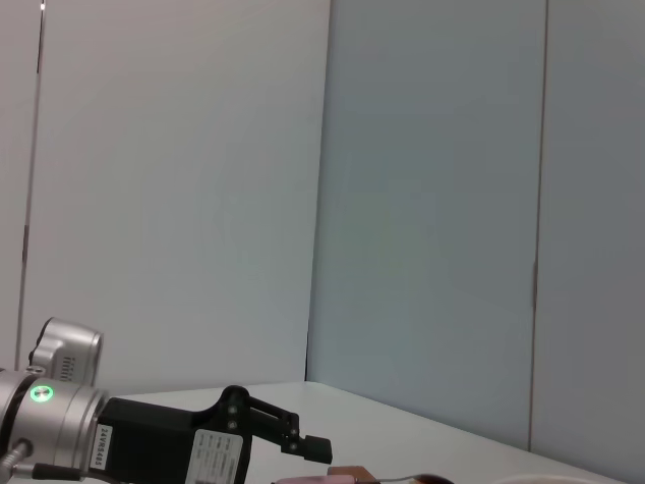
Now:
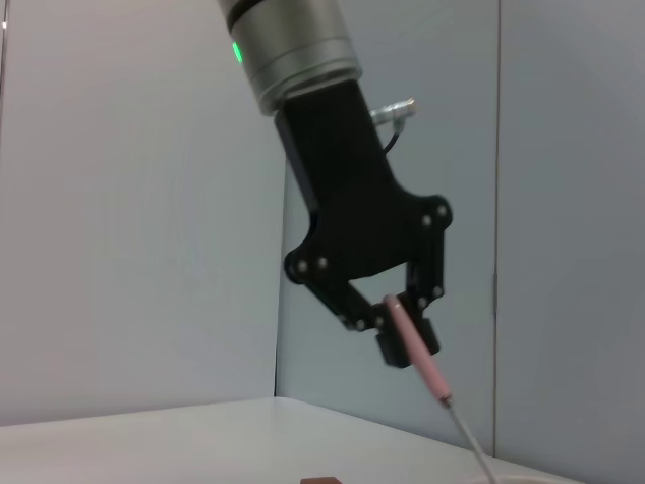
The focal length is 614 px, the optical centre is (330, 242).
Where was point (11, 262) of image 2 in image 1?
[48, 241]
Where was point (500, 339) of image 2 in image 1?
[538, 331]
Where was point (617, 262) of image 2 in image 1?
out of view
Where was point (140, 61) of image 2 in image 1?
[177, 41]
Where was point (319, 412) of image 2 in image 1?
[350, 399]
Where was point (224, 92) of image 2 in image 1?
[260, 73]
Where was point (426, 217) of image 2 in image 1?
moved
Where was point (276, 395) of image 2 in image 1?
[307, 380]
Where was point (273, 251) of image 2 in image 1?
[306, 235]
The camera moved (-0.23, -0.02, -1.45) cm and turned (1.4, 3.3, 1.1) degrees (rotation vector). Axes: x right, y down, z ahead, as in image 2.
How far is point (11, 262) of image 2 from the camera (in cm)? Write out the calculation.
In image 1: (48, 241)
Lens distortion: small
Corrected for the turn = (48, 241) rotated by (-1.4, -3.3, -1.1) degrees = (4, 262)
Parallax in x = 4 − 11 = -7 px, too small to triangulate
Depth by eye ≈ 75.1 cm
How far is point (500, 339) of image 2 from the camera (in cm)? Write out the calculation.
In image 1: (538, 331)
Lens distortion: small
Corrected for the turn = (538, 331) rotated by (-1.4, -3.3, -1.1) degrees = (502, 341)
Parallax in x = 502 − 500 = 2 px, too small to triangulate
Depth by eye ≈ 68.7 cm
